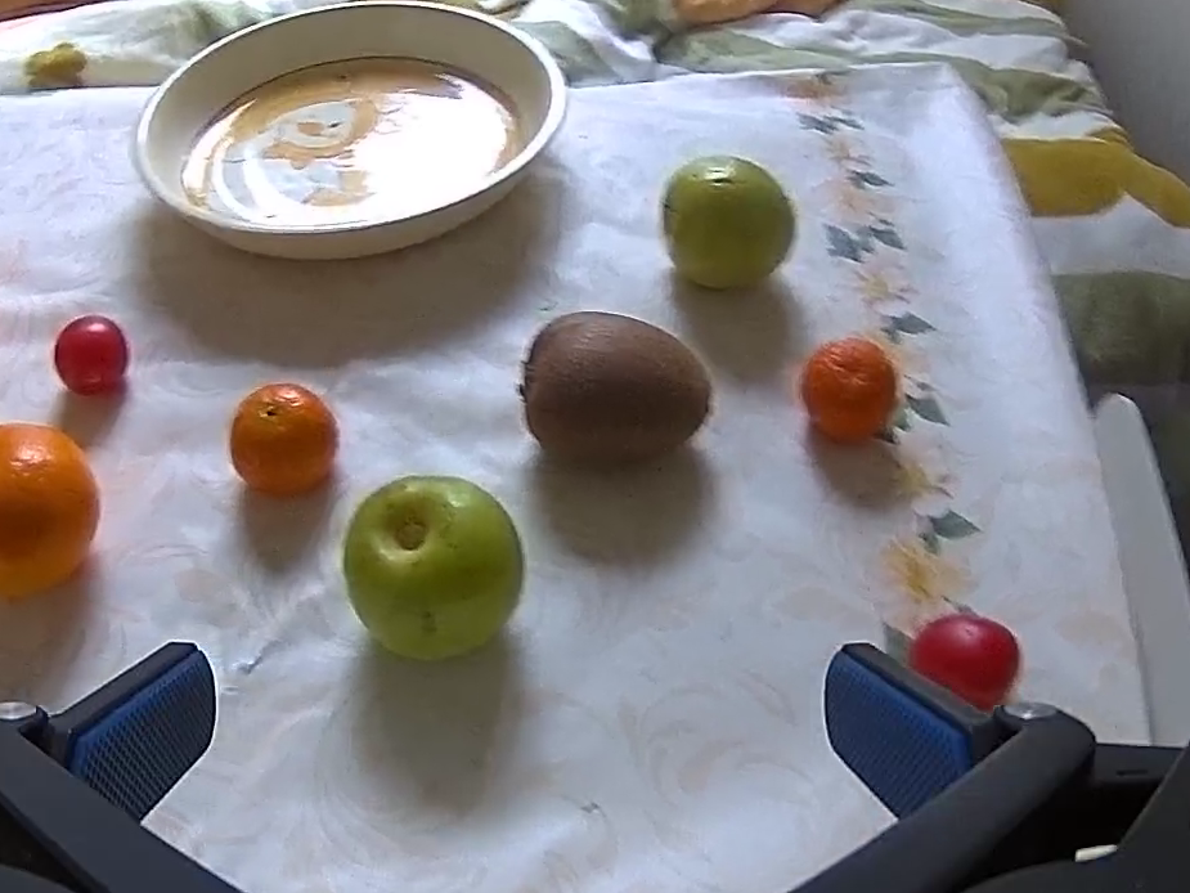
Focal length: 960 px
### Claim one: the green apple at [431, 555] sits left of the orange at [17, 497]. Claim two: the green apple sits right of the orange at [17, 497]. Which claim is true, the second claim or the first claim?
the second claim

### If the green apple slid into the orange at [17, 497], which way would the orange at [17, 497] get knocked from the camera's view, left or right?
left

### A puck slides from the plate at [367, 125] horizontally toward the left border of the image. Will it go over the image's central vertical line?
no

